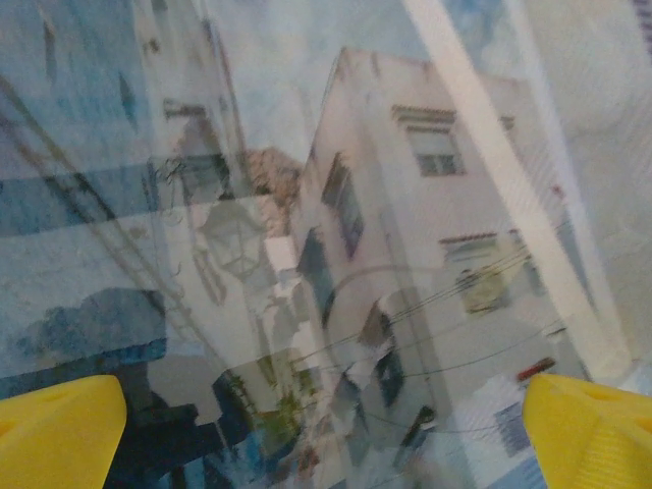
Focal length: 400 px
Q1. Does point 441,418 or point 586,392 sit farther from the camera?
A1. point 441,418

Q2. What's the camera's distance to point 413,152?
A2. approx. 188 millimeters

Q3. Less than 690 millimeters from the camera: is that where point 639,123 is? Write 1 for yes and 0 for no.
A3. 1

Q4. quick q: point 451,292 under 100 millimeters from the cam? Write 1 for yes and 0 for no.
A4. 0

Q5. Which object has the greater depth, point 406,354 or point 107,430?
A5. point 406,354

Q6. Tell me how far it is between point 639,123 and point 586,392.
A6. approx. 309 millimeters

